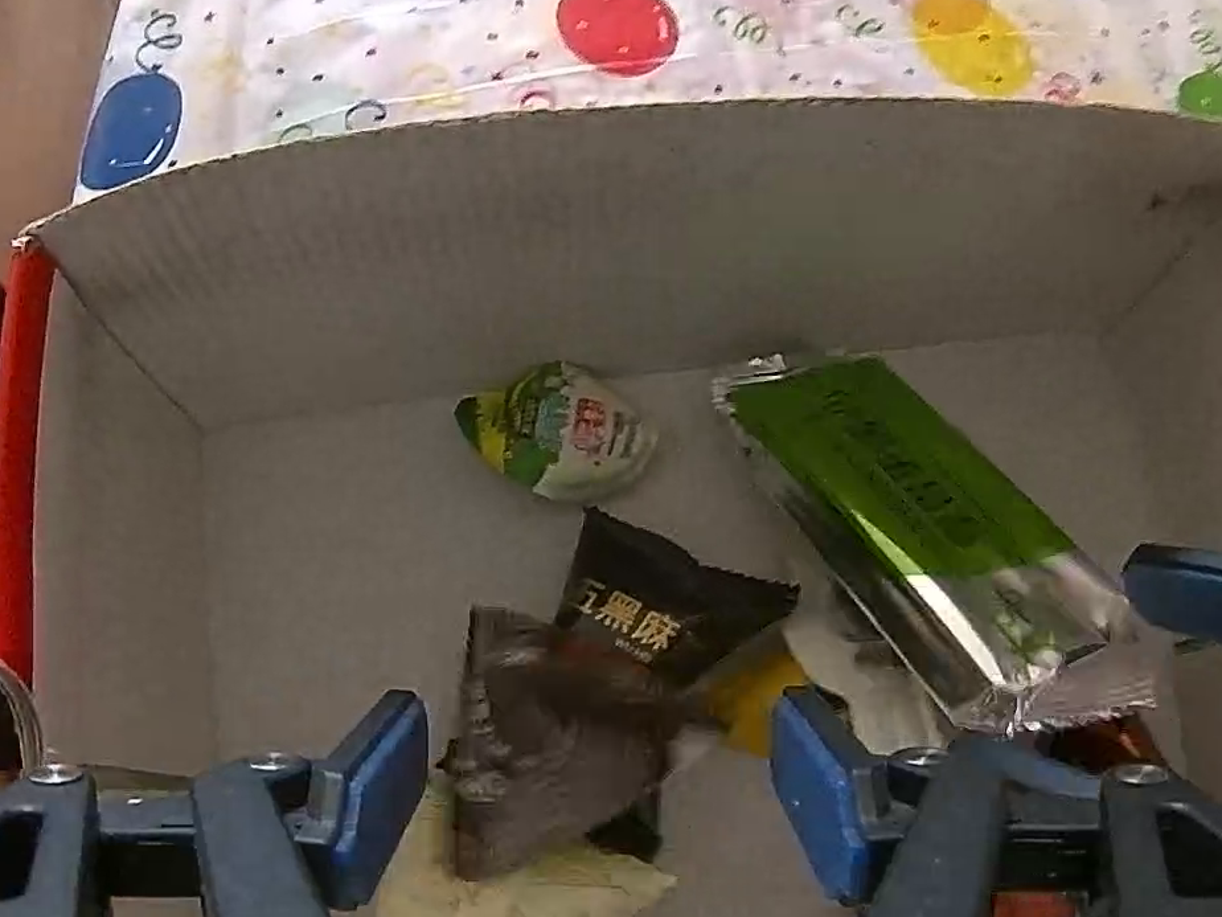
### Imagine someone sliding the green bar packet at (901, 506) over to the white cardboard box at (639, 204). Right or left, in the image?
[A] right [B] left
B

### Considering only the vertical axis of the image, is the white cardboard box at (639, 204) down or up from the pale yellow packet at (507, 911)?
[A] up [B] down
A

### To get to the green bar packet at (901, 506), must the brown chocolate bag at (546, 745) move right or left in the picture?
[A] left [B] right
B

